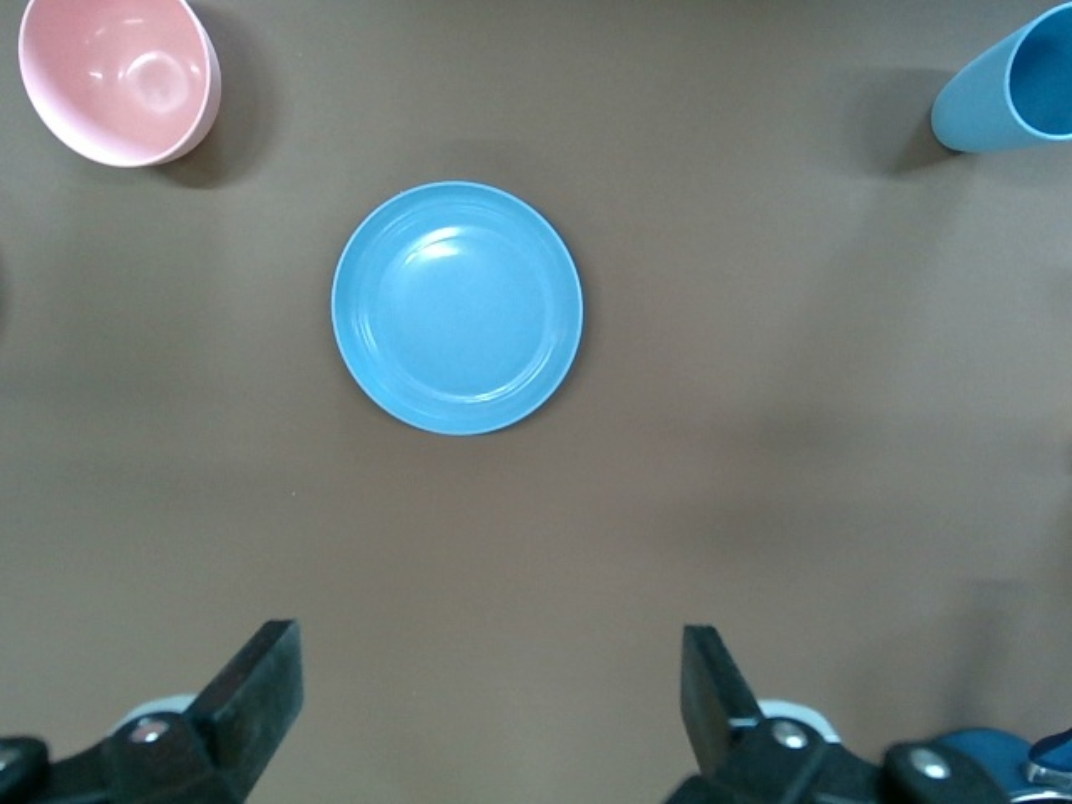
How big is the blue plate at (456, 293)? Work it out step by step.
True size ~ 20.0 cm
Edge pixels: (457, 181), (457, 434)
Size in the image = 434 - 181 = 253 px
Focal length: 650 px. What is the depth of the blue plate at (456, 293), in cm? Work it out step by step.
Distance from the camera = focal length * true size / size in the image = 650 * 20.0 / 253 = 51.4 cm
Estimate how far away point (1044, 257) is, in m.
0.51
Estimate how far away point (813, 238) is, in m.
0.52
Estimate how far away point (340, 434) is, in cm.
55.4
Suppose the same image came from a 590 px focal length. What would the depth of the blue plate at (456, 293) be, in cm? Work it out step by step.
Distance from the camera = focal length * true size / size in the image = 590 * 20.0 / 253 = 46.6 cm
